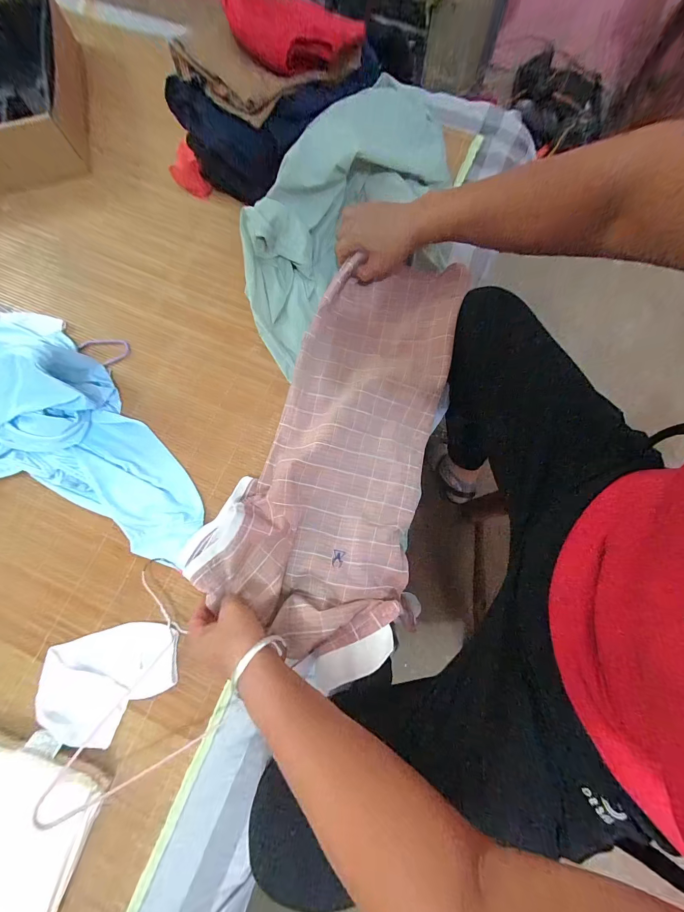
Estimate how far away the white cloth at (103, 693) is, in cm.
41.1
